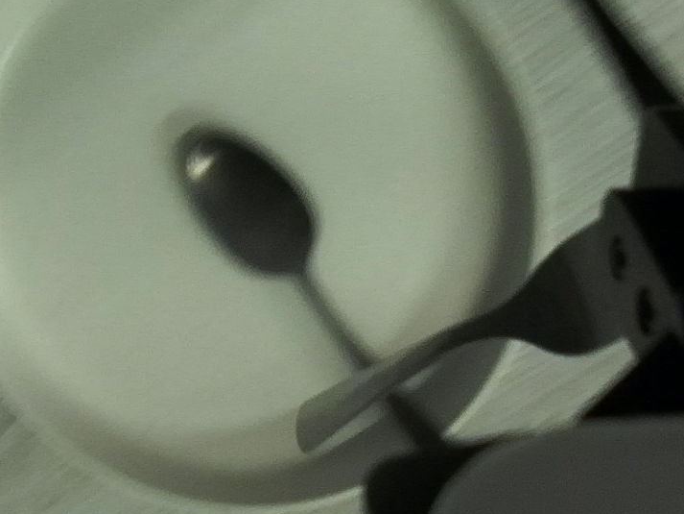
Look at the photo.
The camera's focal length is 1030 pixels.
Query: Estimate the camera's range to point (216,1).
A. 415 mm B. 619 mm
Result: A. 415 mm
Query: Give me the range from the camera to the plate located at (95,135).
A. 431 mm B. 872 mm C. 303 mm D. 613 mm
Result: A. 431 mm
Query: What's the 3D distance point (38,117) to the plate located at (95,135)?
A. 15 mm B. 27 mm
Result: B. 27 mm
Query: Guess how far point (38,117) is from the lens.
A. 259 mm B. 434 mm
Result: B. 434 mm
